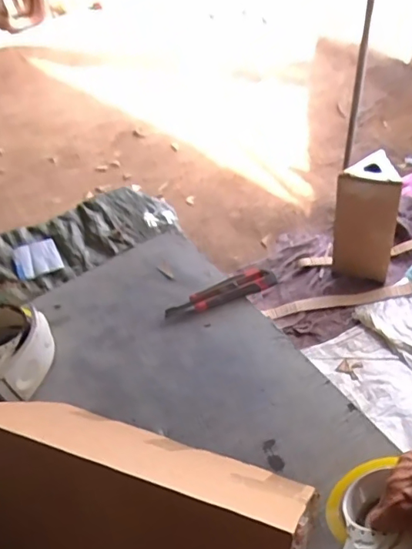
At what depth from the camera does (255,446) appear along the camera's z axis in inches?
24.43

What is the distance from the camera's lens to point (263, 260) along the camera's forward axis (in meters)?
1.919

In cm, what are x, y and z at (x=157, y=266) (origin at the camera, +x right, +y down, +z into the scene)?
(-7.5, -0.2, 85.6)

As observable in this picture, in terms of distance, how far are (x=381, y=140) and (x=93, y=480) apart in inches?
82.57

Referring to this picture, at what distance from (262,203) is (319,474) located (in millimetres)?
1619

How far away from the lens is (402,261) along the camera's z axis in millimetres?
1758

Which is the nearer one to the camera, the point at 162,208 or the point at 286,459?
the point at 286,459

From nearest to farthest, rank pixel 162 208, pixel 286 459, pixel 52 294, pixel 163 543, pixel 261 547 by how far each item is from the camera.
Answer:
pixel 261 547, pixel 163 543, pixel 286 459, pixel 52 294, pixel 162 208

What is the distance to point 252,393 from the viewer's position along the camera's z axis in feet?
2.222

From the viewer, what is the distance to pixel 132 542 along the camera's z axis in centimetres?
46.4

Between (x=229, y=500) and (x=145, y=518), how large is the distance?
0.289 feet

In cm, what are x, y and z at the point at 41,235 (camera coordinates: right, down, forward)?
(-28.2, -5.4, 96.3)

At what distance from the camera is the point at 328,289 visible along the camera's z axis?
5.682ft

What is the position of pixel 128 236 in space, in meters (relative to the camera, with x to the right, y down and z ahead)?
(-0.129, -0.053, 0.924)

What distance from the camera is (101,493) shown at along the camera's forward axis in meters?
0.460

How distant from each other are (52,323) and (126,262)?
0.519 feet

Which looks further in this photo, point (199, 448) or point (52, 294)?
point (52, 294)

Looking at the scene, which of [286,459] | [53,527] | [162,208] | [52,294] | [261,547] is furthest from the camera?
[162,208]

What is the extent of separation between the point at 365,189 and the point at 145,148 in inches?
51.96

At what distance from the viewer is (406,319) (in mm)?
1592

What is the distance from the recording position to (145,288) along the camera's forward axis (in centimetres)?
82.7

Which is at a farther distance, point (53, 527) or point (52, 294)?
point (52, 294)

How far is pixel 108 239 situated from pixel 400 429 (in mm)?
967
